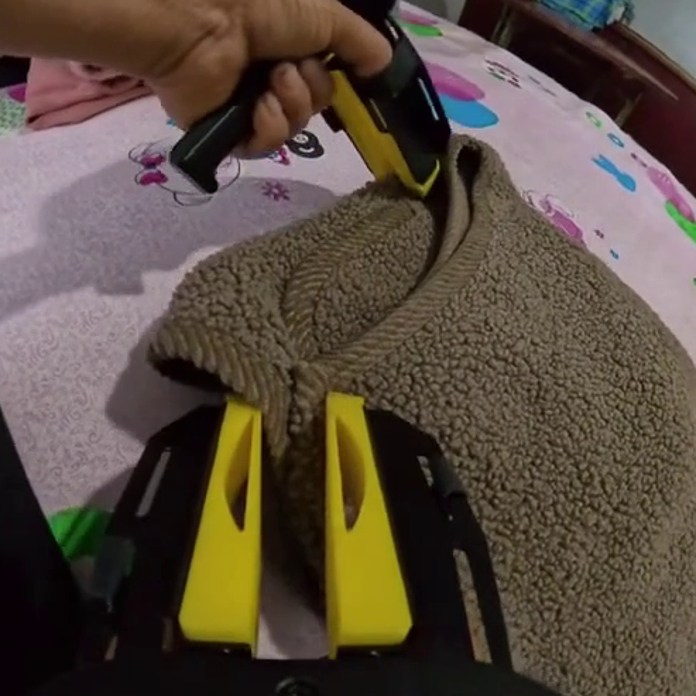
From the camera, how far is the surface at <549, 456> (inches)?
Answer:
I'd say 7.7 in.
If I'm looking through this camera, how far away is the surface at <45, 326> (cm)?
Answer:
The surface at <45, 326> sits about 21.1 cm away.
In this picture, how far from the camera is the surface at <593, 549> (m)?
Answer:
Close to 0.173 m.
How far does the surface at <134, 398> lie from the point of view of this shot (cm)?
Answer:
About 20.3 cm from the camera.
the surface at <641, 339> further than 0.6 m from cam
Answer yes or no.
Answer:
no
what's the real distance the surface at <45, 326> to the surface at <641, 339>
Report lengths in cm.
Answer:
About 41.3 cm.
